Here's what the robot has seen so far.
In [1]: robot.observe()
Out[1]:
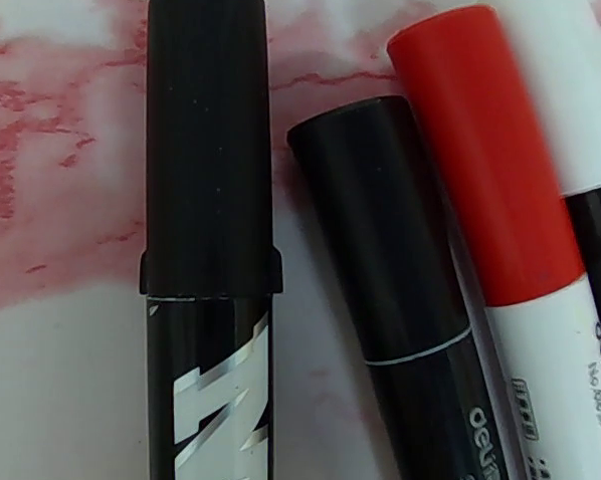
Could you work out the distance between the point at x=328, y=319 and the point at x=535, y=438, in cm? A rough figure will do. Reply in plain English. It comes to 3 centimeters.
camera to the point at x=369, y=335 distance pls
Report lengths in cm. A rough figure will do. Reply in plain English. It's roughly 8 centimeters from the lens.
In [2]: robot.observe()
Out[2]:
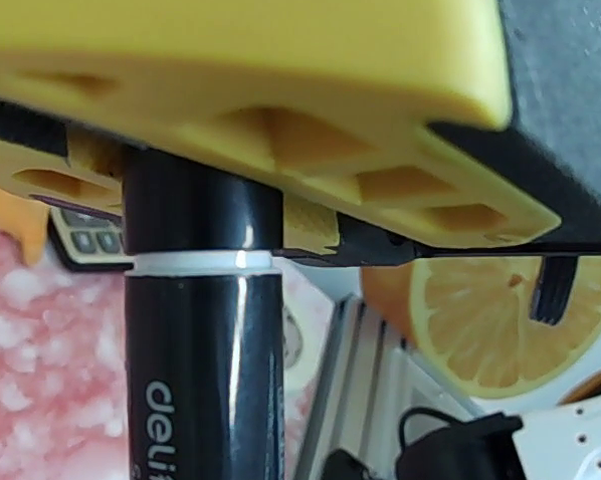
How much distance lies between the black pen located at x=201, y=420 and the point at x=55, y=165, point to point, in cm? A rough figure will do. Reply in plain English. It's about 3 centimeters.
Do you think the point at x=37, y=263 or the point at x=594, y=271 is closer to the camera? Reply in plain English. The point at x=37, y=263 is nearer.
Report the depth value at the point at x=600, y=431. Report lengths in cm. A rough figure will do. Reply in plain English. 33 centimeters.
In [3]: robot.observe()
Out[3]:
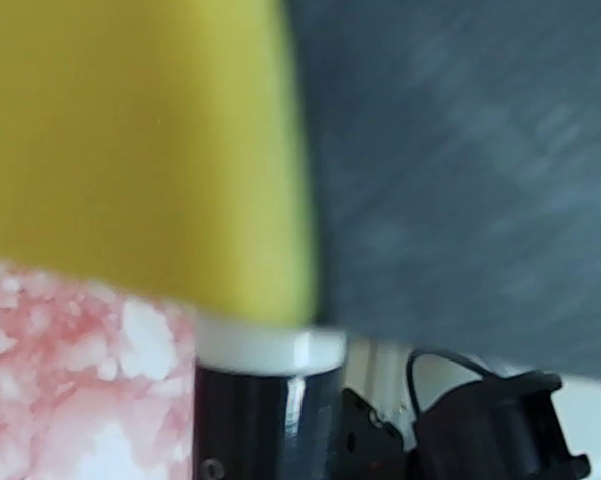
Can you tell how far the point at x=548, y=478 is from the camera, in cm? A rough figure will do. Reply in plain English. I'd estimate 29 centimeters.
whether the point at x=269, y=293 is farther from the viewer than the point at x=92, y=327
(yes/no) no
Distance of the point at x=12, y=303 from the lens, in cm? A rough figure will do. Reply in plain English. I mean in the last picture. 31 centimeters from the camera.
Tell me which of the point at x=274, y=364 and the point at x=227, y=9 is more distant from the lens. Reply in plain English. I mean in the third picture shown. the point at x=274, y=364
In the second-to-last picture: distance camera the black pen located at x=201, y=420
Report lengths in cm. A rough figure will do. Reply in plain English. It's about 5 centimeters away.
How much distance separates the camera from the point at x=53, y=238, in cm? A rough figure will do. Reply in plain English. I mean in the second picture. Looks like 42 centimeters.
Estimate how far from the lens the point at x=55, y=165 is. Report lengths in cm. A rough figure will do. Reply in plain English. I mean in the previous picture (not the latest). Roughly 6 centimeters.
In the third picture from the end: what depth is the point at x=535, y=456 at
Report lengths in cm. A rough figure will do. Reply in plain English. 9 centimeters.
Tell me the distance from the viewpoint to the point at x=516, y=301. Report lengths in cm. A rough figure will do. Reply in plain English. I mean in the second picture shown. 65 centimeters or so.
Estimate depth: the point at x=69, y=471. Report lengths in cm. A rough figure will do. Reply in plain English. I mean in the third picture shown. It's 28 centimeters away.
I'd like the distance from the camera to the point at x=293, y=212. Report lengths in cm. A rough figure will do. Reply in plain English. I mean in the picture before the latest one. It's roughly 8 centimeters from the lens.
